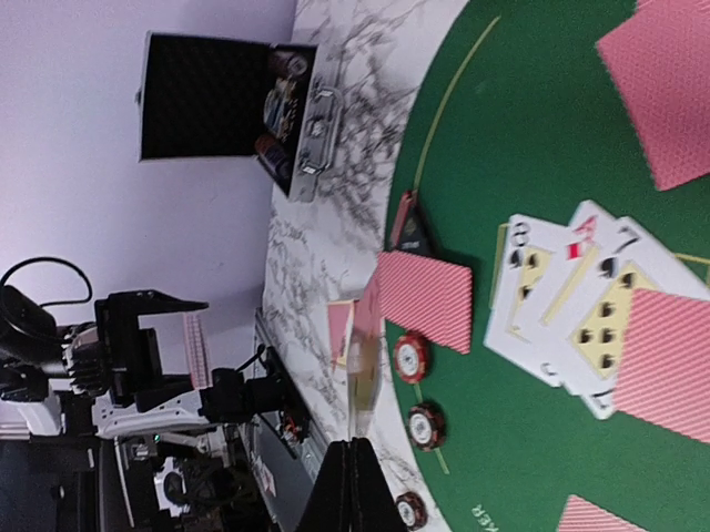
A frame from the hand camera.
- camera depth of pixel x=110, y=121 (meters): 0.531
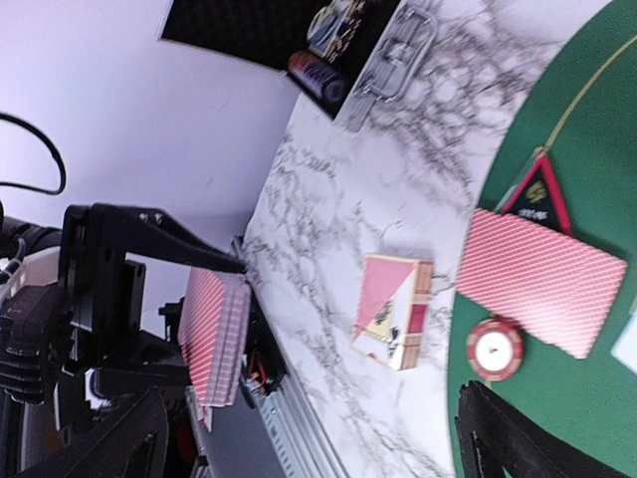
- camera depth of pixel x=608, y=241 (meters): 0.148
